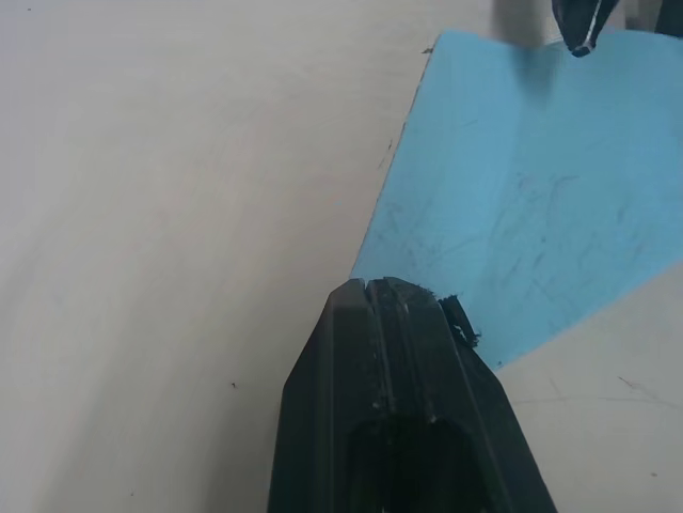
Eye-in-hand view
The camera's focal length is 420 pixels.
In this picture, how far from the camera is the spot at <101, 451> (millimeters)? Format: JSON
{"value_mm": 87}
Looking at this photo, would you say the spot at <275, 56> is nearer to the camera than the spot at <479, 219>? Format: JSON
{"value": false}
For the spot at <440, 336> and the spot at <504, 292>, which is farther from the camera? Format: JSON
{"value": "spot at <504, 292>"}
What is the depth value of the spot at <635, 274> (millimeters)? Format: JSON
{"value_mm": 97}
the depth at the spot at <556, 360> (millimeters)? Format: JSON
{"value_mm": 95}
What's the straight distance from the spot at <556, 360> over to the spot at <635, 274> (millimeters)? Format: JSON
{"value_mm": 28}
